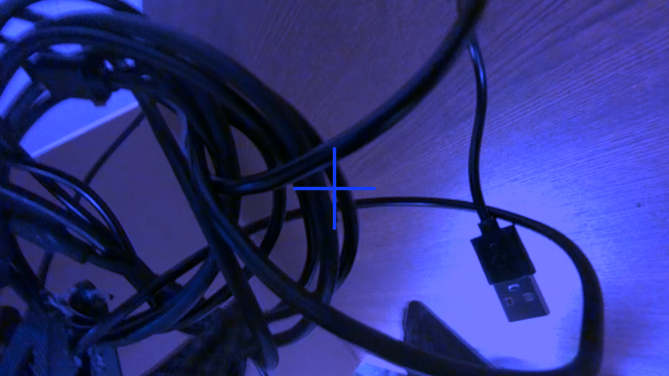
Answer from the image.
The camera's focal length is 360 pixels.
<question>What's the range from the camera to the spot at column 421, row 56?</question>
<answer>Somewhere near 0.274 meters.</answer>
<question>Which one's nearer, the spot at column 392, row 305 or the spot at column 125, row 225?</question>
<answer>Looks like the spot at column 392, row 305.</answer>
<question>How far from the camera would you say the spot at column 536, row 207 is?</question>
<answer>0.282 meters.</answer>
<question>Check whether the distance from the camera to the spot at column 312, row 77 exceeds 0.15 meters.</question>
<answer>Yep.</answer>
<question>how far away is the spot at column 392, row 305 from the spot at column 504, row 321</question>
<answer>It's about 0.195 meters.</answer>
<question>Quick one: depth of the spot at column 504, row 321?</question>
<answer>I'd say 0.393 meters.</answer>
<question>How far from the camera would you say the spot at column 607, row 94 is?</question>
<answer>Estimated at 0.206 meters.</answer>
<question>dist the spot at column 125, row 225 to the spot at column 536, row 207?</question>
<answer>It comes to 0.745 meters.</answer>
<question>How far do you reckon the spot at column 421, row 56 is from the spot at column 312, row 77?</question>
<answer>The distance is about 0.137 meters.</answer>
